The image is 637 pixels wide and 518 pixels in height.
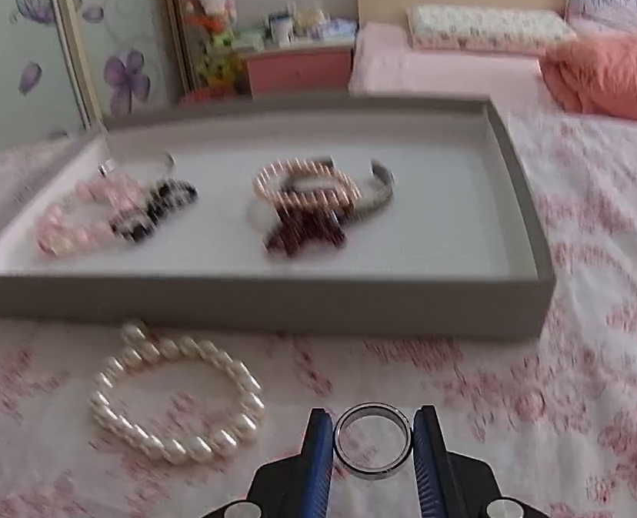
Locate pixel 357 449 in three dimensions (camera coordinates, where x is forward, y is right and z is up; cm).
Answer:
(12.3, 1.0, -5.2)

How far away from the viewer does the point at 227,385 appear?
0.18 metres

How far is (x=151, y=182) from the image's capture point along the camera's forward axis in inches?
13.04

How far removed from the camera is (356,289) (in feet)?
0.57

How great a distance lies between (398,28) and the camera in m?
1.84

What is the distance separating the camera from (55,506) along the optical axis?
144mm

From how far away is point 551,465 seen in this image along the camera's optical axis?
0.14m

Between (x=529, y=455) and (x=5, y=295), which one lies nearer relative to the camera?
(x=529, y=455)

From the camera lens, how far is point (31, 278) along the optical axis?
204mm

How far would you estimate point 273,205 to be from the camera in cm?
28.3

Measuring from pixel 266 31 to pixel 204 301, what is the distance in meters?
2.03

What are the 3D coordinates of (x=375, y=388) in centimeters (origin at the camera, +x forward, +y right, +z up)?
(17.5, 2.1, -4.9)

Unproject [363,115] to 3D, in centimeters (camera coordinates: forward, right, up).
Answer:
(34.3, 3.2, 10.7)

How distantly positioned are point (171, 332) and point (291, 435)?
0.262 ft

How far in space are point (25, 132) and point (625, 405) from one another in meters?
1.54

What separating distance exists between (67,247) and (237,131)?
0.16 m

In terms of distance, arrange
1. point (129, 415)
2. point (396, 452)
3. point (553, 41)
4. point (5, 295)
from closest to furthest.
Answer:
point (396, 452)
point (129, 415)
point (5, 295)
point (553, 41)

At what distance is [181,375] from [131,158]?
242 millimetres

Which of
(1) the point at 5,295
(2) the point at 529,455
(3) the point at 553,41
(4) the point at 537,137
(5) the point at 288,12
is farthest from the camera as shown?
(5) the point at 288,12

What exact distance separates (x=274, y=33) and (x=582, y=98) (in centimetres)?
133.4

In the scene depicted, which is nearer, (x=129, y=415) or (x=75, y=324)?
(x=129, y=415)

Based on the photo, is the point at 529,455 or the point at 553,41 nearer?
the point at 529,455

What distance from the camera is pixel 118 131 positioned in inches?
14.99
